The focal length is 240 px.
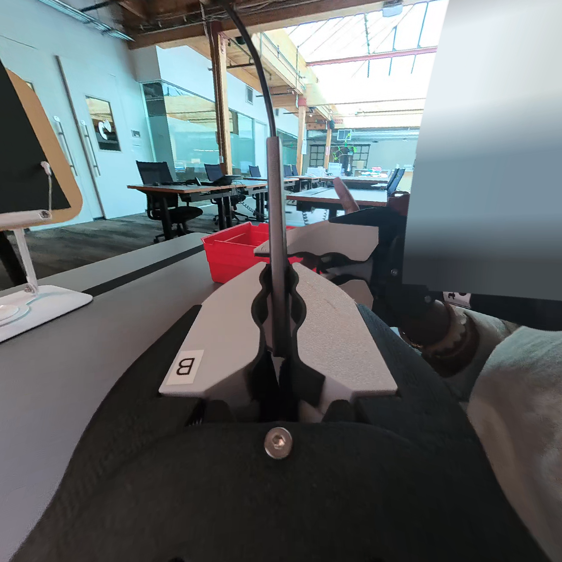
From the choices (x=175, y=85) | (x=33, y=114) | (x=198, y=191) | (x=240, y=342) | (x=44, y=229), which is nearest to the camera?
(x=240, y=342)

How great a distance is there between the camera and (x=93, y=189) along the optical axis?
4.227 metres

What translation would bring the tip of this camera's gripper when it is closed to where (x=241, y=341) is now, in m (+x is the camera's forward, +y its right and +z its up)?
(-0.066, -0.012, -0.030)

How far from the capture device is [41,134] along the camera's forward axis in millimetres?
397

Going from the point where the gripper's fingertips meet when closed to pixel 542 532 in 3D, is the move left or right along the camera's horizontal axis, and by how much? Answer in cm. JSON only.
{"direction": "right", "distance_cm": 15.8}

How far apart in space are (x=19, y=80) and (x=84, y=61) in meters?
5.428

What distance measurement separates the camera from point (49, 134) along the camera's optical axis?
16.05 inches

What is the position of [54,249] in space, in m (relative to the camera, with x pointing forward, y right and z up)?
(2.879, -2.772, 0.381)

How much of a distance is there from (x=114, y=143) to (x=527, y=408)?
6.011 metres

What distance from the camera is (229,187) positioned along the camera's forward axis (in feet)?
9.724

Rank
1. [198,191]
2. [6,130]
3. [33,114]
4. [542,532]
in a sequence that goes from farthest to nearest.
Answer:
[198,191] > [33,114] > [6,130] > [542,532]

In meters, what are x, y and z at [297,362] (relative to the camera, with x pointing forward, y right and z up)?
(0.071, 0.005, -0.024)

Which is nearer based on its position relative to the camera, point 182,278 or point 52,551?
point 52,551

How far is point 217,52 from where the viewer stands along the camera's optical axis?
3.885 m

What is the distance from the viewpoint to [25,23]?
10.262ft

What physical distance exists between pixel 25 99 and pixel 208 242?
35.6 cm

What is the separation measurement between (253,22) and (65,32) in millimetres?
2811

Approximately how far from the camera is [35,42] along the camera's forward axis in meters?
3.253

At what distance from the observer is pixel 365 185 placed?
287.3cm

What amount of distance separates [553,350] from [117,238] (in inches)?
162.70

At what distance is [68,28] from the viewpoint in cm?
353.4

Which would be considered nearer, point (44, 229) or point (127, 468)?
point (127, 468)

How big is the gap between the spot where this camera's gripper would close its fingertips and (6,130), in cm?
52.0

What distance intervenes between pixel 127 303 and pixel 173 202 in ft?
9.493

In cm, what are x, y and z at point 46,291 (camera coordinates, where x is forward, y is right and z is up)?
(47.4, -47.1, -2.1)

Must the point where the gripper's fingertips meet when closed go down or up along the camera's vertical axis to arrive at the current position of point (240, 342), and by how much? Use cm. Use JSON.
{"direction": "down", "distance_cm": 3.0}

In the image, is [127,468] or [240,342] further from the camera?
[240,342]
